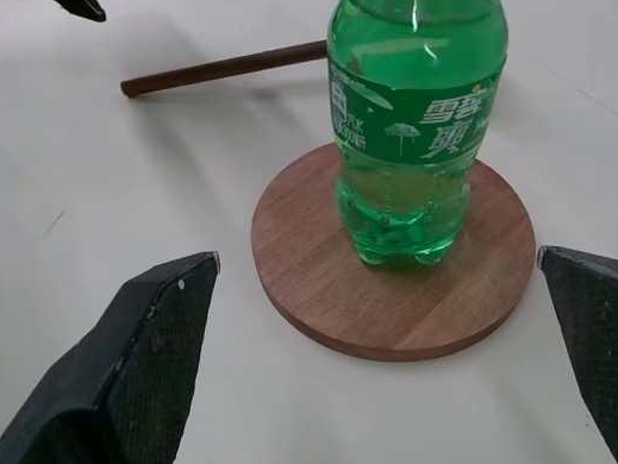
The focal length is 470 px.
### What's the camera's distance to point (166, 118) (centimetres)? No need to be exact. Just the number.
32

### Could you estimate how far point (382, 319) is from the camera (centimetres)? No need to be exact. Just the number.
20

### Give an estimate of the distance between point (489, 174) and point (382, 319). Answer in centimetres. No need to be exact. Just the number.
11

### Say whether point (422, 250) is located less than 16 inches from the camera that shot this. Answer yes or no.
Yes.

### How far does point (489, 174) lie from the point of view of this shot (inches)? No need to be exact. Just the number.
10

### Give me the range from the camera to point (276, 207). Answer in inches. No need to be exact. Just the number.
10

